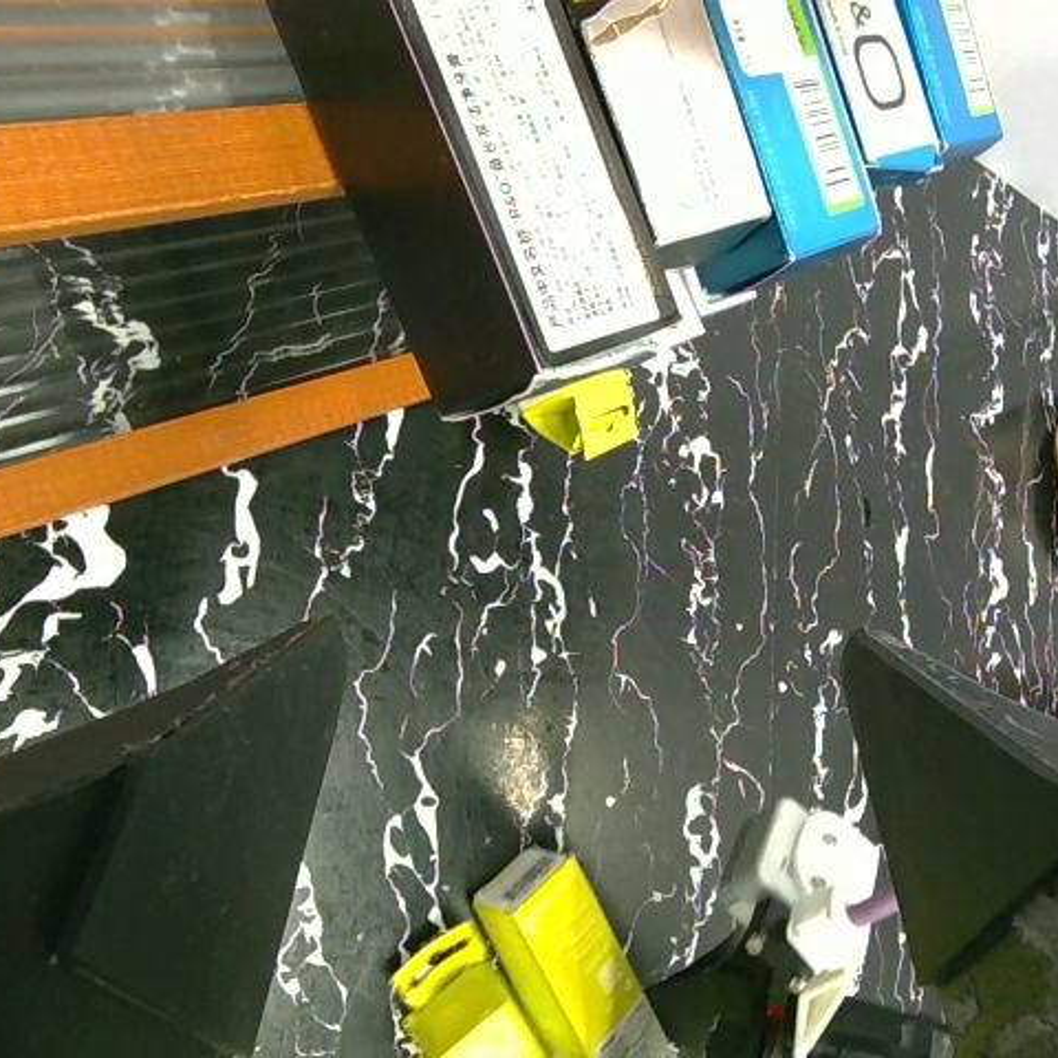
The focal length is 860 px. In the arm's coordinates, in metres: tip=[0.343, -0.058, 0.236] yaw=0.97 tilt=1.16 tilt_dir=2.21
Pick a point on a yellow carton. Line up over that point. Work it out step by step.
Yellow carton: at (569, 970)
Spot straight below the gripper: (247, 669)
Error right in the picture ≈ 0.129 m
Error up in the picture ≈ -0.121 m
Picture right, in the arm's axes = (cos(yaw), sin(yaw)) = (cos(0.97), sin(0.97)) = (0.565, 0.825)
Picture up, in the arm's axes = (-sin(yaw), cos(yaw)) = (-0.825, 0.565)
Move = error right × picture right + error up × picture up = 0.129 × (0.565, 0.825) + (-0.121) × (-0.825, 0.565) = (0.173, 0.038) m
Goal = tip + move = (0.343, -0.058) + (0.173, 0.038) = (0.516, -0.020) m
Length of the move = √(0.173² + 0.038²) = 0.177 m
Lined up before moving (within 0.02 m)? 0.177 ≥ 0.02, so no
